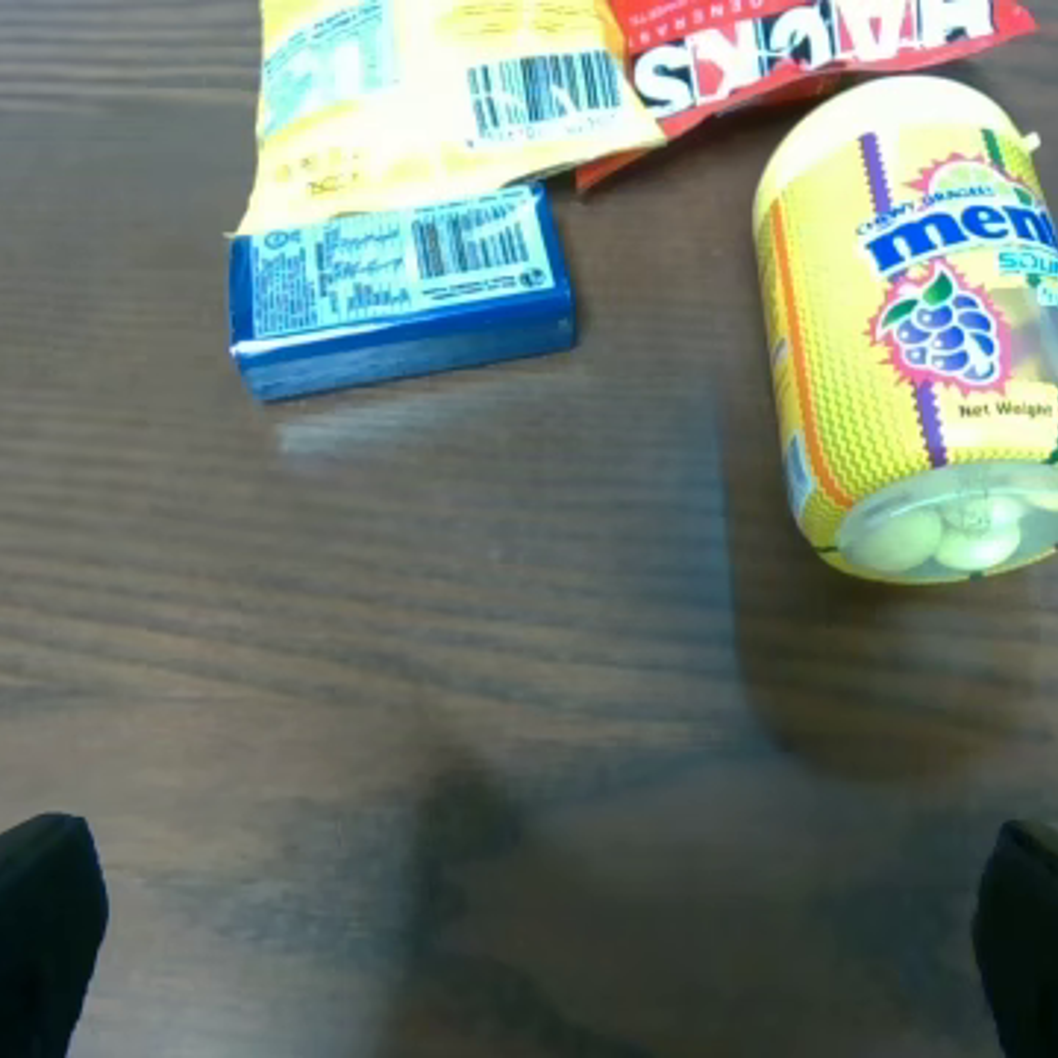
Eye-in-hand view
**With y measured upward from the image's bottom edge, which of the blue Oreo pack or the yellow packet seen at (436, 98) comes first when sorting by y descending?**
the yellow packet

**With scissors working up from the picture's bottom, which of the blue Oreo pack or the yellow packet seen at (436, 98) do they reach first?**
the blue Oreo pack

